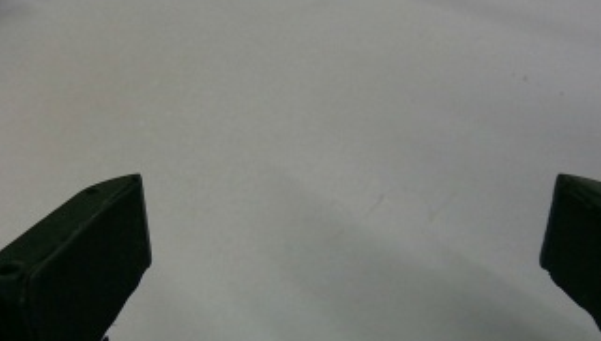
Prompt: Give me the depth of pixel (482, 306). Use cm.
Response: 11.9 centimetres

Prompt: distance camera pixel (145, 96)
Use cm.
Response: 20.8 centimetres

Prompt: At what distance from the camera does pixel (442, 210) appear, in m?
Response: 0.139 metres

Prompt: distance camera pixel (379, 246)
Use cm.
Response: 13.7 centimetres

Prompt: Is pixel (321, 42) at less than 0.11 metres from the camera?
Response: no

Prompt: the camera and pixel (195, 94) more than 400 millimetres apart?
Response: no

